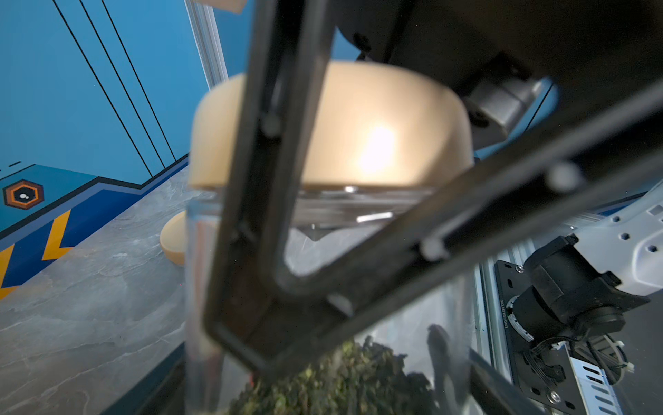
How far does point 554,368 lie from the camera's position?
0.30 m

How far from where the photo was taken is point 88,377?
29.4cm

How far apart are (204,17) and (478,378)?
74.4 cm

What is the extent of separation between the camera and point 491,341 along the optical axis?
13.02 inches

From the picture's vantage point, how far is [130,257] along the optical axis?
16.50 inches

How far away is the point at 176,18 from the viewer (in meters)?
0.52

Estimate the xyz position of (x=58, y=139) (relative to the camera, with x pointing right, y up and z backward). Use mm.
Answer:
(-453, 102, -394)

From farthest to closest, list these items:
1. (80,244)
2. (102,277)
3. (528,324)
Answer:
(80,244) > (102,277) > (528,324)

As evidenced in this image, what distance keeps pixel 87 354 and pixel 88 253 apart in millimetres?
192

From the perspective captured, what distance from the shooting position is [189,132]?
2.052ft

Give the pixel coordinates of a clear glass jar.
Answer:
(405, 323)

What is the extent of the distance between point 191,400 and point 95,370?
37.9 centimetres

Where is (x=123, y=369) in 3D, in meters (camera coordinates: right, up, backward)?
(-0.261, -0.202, -0.301)

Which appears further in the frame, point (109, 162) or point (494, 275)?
point (109, 162)

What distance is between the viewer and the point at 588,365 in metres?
0.31

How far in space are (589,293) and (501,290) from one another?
5.61 inches

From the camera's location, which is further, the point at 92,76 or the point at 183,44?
the point at 183,44

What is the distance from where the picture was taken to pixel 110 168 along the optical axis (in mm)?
476

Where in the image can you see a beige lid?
(376, 126)
